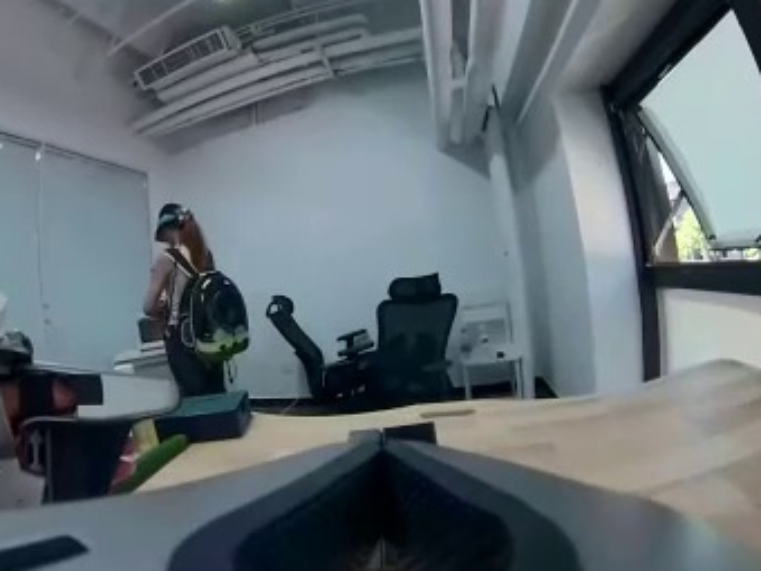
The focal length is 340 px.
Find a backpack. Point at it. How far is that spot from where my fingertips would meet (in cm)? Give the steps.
Where the fingertips would meet: at (357, 436), depth ≈ 10.7 cm
Backpack: at (211, 303), depth ≈ 143.6 cm
Forward = object depth − fingertip depth = 143.6 − 10.7 = 132.9 cm
Right of the fingertips ≈ -74.9 cm
Down from the fingertips ≈ 6.3 cm
Straight-line distance = √(forward² + right² + down²) = √(132.9² + (-74.9)² + 6.3²) = 152.7 cm
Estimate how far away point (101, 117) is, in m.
2.275
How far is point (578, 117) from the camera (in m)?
1.310
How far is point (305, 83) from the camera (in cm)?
245.8
